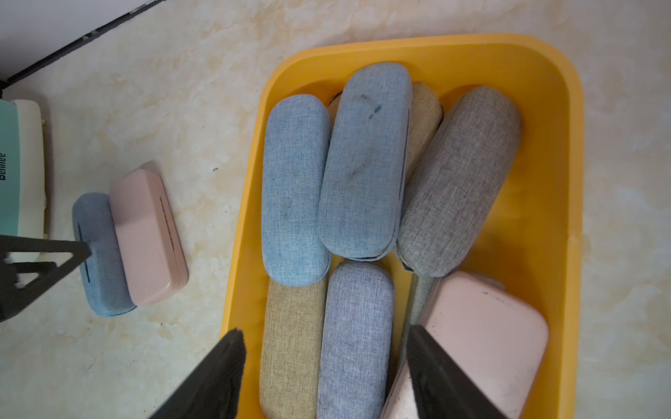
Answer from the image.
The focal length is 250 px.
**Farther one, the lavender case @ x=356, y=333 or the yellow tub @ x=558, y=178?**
The lavender case is deeper.

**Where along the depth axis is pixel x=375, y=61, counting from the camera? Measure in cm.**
23 centimeters or so.

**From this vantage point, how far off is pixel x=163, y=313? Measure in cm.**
34 centimeters from the camera.

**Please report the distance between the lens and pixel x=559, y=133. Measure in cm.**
18 centimeters, roughly.

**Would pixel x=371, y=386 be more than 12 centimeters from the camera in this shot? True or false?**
True.

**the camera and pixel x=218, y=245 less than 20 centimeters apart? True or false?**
False.

